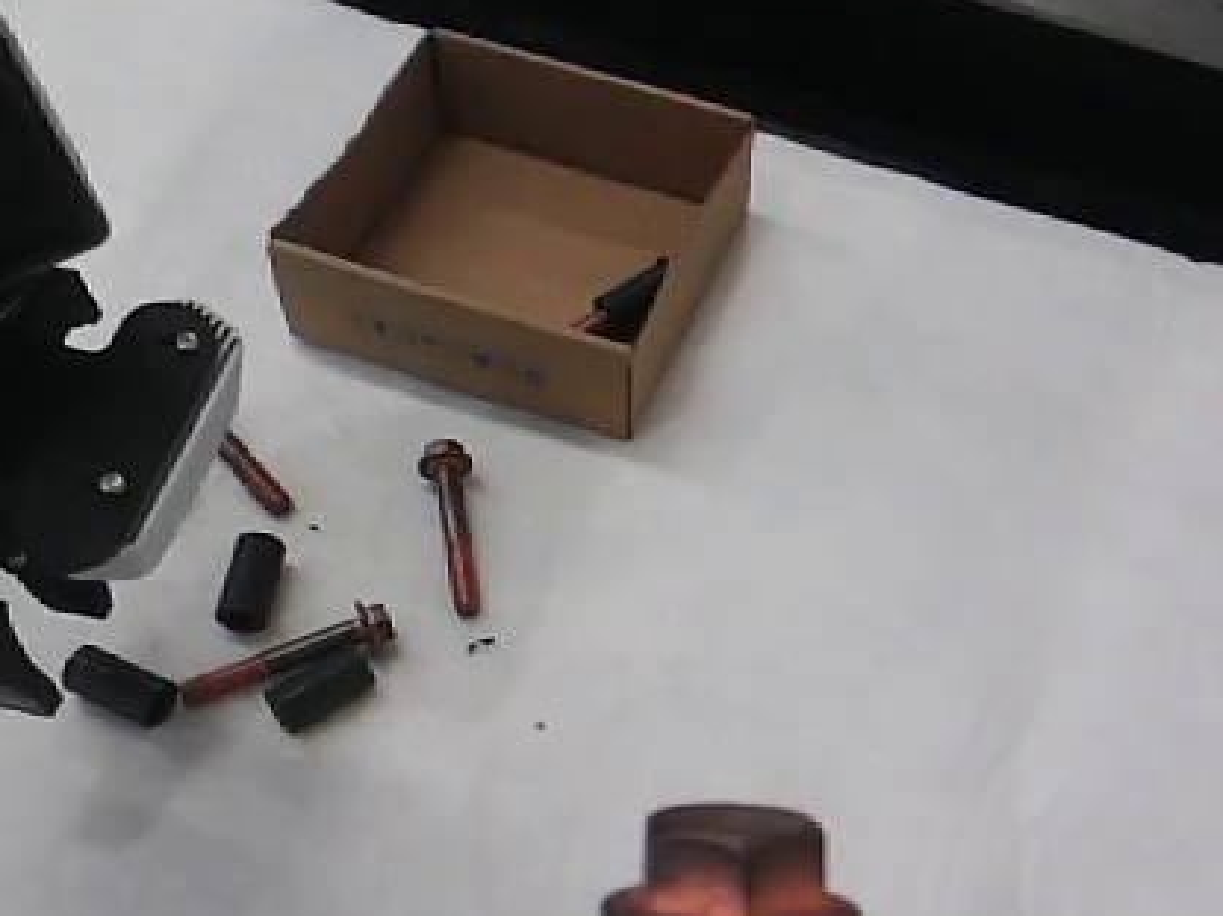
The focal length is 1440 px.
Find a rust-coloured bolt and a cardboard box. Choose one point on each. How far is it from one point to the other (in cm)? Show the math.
Rust-coloured bolt: at (446, 460), depth ~ 53.8 cm
Cardboard box: at (511, 181), depth ~ 63.5 cm
Difference in the image plane ~ 13.3 cm
Depth difference = 63.5 - 53.8 = 9.7 cm
Total distance = sqrt(difference in the image plane**2 + depth difference**2) = sqrt(13.3**2 + 9.7**2) = 16.5 cm
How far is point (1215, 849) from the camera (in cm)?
48.1
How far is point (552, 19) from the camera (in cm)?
73.4
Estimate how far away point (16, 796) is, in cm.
47.4
